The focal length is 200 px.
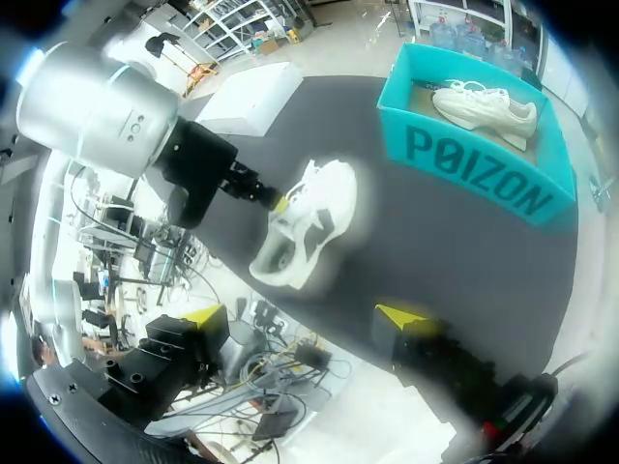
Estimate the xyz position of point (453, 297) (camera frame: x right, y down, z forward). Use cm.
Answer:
(27.8, 11.6, 29.1)

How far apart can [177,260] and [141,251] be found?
41.5 cm

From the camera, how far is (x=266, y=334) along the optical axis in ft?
3.678

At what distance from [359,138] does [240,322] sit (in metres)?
1.230

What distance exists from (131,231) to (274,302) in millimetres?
2492

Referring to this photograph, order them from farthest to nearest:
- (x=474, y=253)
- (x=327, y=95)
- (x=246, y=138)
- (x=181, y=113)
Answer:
1. (x=181, y=113)
2. (x=246, y=138)
3. (x=327, y=95)
4. (x=474, y=253)

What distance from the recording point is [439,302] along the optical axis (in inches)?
11.86

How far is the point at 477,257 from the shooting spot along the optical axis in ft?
0.925

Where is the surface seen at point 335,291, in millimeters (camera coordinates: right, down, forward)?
(64, 114, 396)

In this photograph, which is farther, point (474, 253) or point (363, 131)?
point (363, 131)

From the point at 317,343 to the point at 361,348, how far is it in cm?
75.9

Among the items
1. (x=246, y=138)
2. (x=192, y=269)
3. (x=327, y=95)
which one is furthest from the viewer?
(x=192, y=269)

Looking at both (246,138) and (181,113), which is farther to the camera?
(181,113)

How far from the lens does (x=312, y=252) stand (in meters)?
0.388

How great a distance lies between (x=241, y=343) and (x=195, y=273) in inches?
40.47

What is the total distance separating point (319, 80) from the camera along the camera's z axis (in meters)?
0.557

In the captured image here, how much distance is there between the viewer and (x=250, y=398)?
2.587ft

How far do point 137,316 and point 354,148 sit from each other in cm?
364.9

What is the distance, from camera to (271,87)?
51.4cm

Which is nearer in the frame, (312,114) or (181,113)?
(312,114)

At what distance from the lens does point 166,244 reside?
1.755 m

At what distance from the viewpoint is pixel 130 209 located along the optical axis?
310.4 cm

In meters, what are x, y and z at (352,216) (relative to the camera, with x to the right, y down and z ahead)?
(0.101, -0.038, 0.410)
